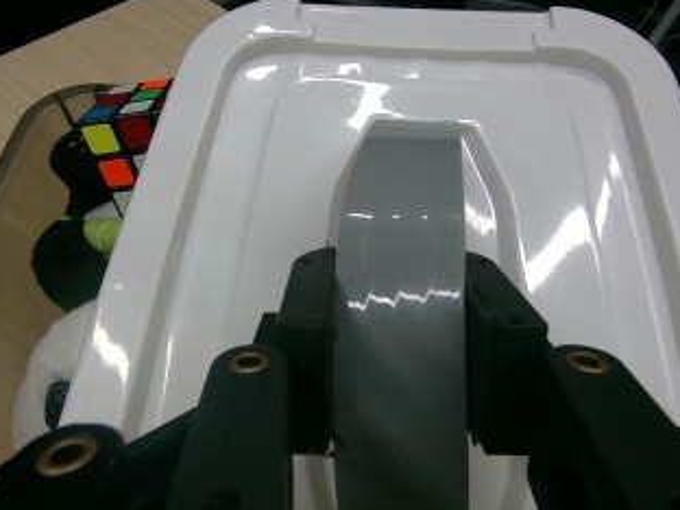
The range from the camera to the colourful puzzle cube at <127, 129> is 23.6cm.
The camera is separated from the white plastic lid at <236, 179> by 16.7cm.
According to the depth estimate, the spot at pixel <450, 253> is 9.0cm from the camera.
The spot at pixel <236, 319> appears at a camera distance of 13.8cm.
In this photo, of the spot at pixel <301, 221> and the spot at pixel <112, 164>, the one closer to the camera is the spot at pixel <301, 221>.
